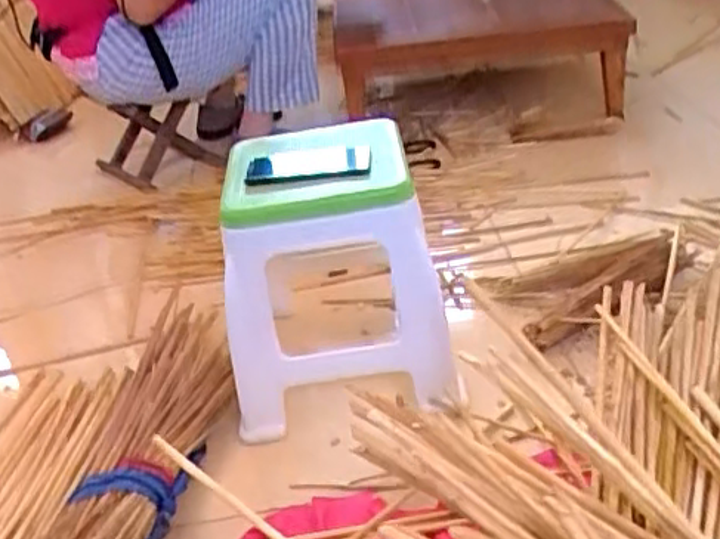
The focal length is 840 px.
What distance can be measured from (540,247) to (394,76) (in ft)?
2.651

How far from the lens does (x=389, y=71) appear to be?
208.9 cm

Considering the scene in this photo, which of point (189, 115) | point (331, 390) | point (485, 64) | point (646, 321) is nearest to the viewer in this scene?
point (646, 321)

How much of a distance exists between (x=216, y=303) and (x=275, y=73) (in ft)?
2.291

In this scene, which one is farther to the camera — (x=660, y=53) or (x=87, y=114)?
(x=660, y=53)

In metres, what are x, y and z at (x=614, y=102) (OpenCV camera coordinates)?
(0.610, -0.401, 2.007)

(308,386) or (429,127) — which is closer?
(308,386)

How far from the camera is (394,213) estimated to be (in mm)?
1039

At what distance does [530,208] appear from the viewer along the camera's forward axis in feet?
5.484

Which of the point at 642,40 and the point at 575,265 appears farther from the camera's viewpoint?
the point at 642,40

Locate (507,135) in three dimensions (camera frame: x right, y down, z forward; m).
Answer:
(0.338, -0.307, 1.914)

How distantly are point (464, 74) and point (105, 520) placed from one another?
55.22 inches

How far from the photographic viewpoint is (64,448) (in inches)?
48.81

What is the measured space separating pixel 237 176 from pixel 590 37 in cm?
92.0

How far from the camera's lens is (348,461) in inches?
45.47

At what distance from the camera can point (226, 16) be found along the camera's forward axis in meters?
1.599

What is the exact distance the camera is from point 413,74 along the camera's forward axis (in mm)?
2116

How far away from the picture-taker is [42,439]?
1269 mm

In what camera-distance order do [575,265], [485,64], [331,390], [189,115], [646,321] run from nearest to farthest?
[646,321], [331,390], [575,265], [485,64], [189,115]

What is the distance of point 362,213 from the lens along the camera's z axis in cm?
102.8

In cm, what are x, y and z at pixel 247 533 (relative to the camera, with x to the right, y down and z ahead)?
(-13.2, 31.2, 98.8)

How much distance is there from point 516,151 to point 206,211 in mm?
735

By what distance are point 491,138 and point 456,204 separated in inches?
12.94
